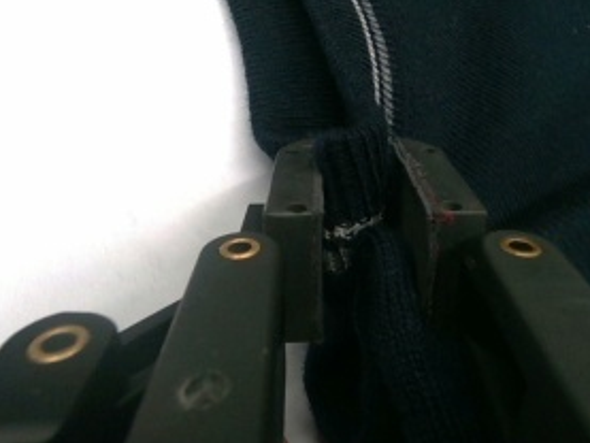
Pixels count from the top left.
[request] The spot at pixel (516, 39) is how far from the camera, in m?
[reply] 0.15 metres.
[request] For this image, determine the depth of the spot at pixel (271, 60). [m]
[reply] Somewhere near 0.14 metres.
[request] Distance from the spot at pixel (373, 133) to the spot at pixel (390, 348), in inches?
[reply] Around 2 inches.
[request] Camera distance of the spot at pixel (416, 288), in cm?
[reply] 10 centimetres or so.
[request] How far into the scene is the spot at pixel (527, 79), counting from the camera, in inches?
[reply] About 6 inches.
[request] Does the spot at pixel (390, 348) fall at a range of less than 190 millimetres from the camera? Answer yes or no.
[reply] yes
